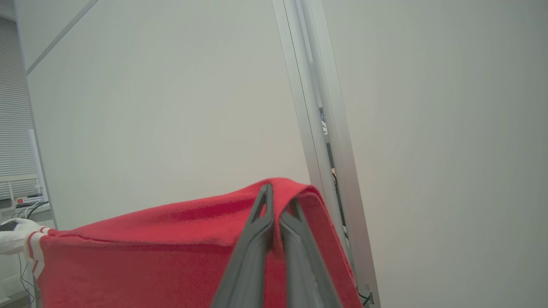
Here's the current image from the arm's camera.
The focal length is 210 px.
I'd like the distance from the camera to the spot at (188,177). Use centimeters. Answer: 48.6
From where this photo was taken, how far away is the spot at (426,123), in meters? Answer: 0.290
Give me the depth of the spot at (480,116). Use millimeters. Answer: 261
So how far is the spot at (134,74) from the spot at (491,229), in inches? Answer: 29.5
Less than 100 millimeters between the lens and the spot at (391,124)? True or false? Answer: false
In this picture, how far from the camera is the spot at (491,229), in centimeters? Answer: 26.3
